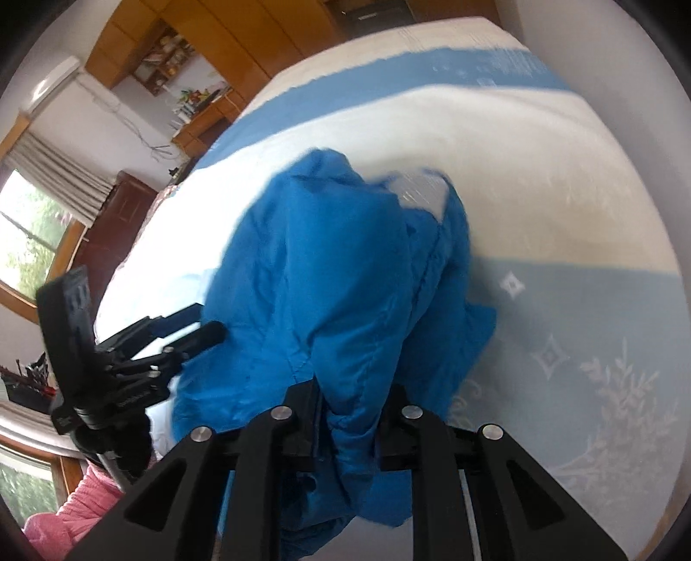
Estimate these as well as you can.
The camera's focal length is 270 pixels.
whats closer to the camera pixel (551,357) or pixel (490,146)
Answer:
pixel (551,357)
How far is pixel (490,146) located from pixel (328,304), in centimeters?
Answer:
about 30.2 cm
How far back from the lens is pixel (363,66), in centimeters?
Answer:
about 50.9 cm
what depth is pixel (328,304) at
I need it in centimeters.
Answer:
about 9.0 cm
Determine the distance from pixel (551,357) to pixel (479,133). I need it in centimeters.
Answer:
about 27.9 cm
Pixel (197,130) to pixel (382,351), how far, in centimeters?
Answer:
about 320.4 cm
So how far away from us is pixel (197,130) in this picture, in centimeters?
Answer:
about 216.8 cm
